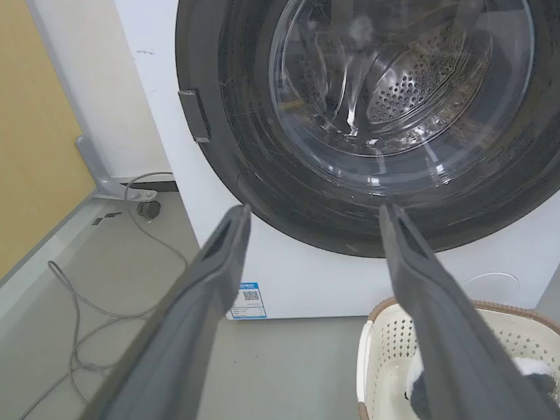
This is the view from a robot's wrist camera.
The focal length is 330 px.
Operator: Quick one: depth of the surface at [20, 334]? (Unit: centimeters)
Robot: about 79.6 centimeters
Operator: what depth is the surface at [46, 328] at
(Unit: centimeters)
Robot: about 79.5 centimeters
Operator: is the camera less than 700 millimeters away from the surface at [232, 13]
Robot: yes
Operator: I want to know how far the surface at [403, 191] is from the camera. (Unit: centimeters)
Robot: about 44.7 centimeters
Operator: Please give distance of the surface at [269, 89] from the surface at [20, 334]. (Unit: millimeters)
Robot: about 810 millimeters
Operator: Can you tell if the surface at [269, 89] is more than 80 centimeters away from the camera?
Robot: no
